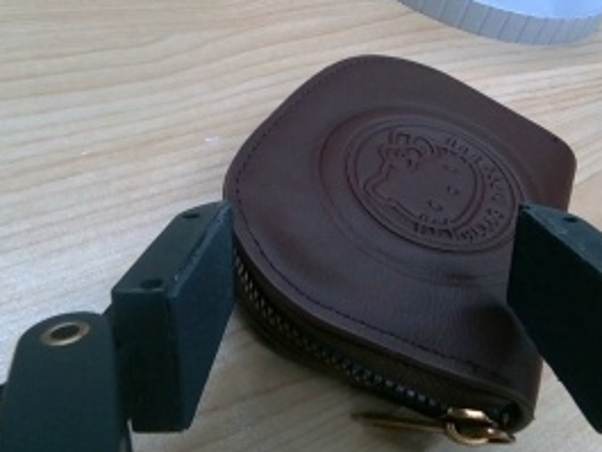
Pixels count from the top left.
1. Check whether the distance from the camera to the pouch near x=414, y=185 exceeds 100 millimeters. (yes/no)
yes
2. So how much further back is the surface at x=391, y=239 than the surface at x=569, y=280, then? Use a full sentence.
In this image, the surface at x=391, y=239 is behind the surface at x=569, y=280 by roughly 40 millimeters.
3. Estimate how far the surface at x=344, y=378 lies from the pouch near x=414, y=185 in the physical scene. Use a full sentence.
The distance from the pouch near x=414, y=185 to the surface at x=344, y=378 is 52 millimeters.
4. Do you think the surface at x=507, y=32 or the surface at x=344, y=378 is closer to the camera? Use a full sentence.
In this photo, of the surface at x=507, y=32 and the surface at x=344, y=378, the one closer to the camera is the surface at x=344, y=378.
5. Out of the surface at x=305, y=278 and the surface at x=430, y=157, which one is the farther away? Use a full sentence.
As for the surface at x=305, y=278 and the surface at x=430, y=157, the farther away is the surface at x=430, y=157.
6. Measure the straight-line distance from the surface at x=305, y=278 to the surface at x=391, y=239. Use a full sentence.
distance from the surface at x=305, y=278 to the surface at x=391, y=239 is roughly 24 millimeters
